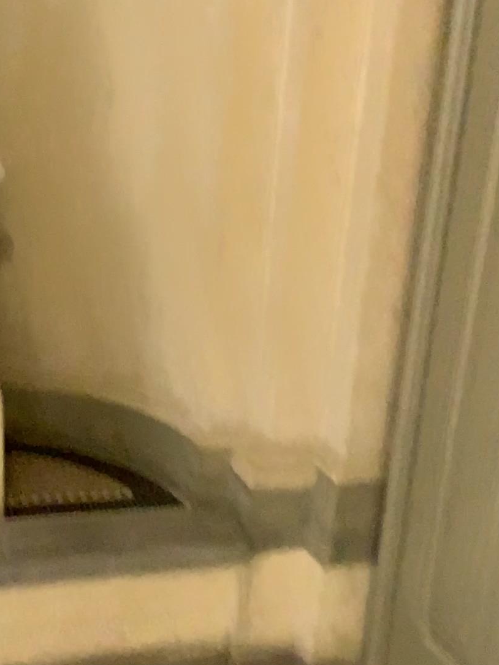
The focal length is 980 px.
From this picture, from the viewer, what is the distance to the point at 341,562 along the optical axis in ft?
10.8

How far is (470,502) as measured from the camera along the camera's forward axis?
2631 millimetres

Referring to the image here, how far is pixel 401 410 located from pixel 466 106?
0.88 m

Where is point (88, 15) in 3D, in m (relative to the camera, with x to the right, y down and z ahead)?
(-0.57, -1.13, 3.60)

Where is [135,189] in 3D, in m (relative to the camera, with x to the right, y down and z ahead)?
(-0.42, -0.52, 3.62)

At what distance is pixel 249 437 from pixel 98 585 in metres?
0.72

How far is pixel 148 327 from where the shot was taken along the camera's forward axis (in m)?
3.67

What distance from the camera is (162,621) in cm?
328

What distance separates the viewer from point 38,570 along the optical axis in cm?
301

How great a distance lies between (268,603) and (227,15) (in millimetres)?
1950

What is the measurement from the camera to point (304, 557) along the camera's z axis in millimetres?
3333

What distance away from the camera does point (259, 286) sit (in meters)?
3.27

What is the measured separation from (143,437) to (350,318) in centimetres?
102

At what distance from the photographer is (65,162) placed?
3747mm

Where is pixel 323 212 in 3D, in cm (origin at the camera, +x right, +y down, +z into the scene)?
(23, -37, 313)

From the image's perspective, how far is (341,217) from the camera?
10.2 feet
